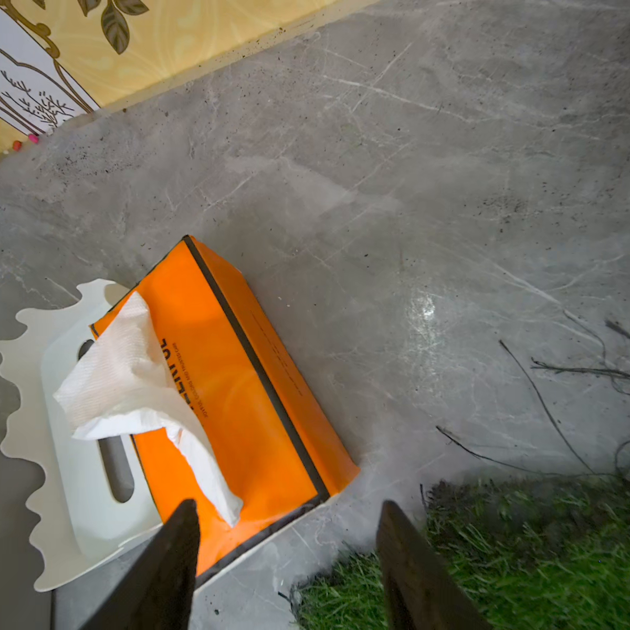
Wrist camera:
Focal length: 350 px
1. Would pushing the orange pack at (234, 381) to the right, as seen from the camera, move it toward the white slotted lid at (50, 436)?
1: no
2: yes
1
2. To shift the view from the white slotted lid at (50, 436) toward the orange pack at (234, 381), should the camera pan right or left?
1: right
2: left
1
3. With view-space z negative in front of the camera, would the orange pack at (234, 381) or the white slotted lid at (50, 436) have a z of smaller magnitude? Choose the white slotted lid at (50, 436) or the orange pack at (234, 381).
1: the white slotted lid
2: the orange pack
2
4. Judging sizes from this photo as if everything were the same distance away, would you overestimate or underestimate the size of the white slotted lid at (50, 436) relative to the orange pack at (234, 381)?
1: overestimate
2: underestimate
2
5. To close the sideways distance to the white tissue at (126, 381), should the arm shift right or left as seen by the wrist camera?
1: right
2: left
2
